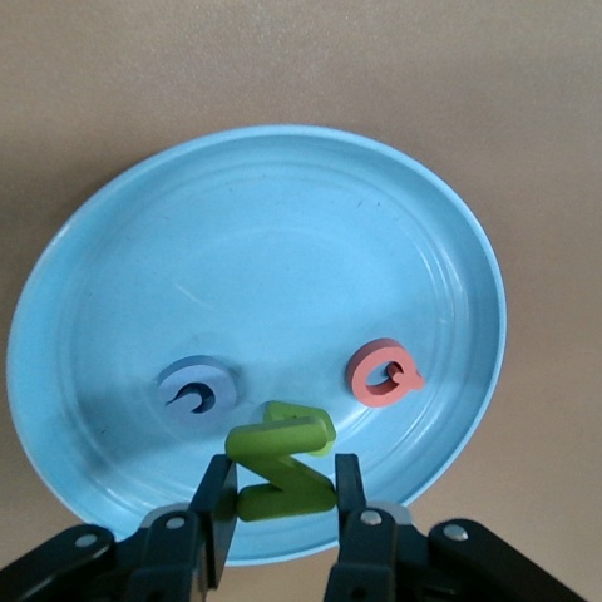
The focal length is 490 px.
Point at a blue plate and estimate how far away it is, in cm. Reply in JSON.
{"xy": [252, 251], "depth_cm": 19.4}
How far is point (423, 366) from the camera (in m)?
0.23
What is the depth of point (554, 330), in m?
0.25
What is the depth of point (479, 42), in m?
0.19
